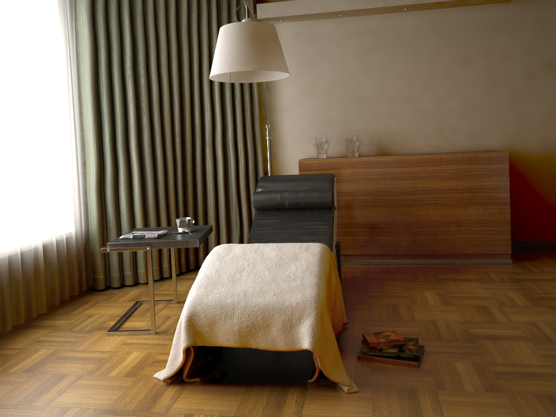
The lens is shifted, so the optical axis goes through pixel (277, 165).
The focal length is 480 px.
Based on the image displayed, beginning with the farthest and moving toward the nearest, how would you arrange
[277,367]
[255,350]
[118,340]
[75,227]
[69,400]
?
[75,227], [118,340], [255,350], [277,367], [69,400]

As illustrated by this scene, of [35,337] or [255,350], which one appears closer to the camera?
[255,350]

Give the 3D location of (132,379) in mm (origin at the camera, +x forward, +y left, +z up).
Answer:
(2151, 652, -962)

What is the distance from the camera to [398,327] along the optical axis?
2.62 m

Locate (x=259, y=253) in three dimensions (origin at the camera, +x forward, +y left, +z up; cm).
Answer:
(236, 9, -43)

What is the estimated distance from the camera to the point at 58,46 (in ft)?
10.8

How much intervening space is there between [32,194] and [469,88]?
3.55 meters

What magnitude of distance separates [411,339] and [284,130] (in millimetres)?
2548

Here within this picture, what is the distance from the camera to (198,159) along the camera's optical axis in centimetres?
405

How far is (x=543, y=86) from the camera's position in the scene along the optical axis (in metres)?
4.12

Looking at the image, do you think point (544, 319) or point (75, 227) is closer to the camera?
point (544, 319)

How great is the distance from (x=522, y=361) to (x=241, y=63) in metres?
1.93

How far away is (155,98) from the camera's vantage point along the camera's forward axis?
3.77 metres

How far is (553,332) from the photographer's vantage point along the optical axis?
8.06 ft

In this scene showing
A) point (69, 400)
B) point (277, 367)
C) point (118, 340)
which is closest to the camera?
point (69, 400)

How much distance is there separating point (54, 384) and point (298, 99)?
307 centimetres

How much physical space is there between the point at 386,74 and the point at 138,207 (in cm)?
244

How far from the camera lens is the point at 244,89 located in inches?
168

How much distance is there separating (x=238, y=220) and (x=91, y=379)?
214 cm

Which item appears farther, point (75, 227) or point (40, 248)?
point (75, 227)

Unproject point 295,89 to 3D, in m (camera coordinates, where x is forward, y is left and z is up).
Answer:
(4.49, -0.17, 0.71)

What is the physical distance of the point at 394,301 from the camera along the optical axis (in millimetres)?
3054

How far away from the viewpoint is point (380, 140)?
4.37 m
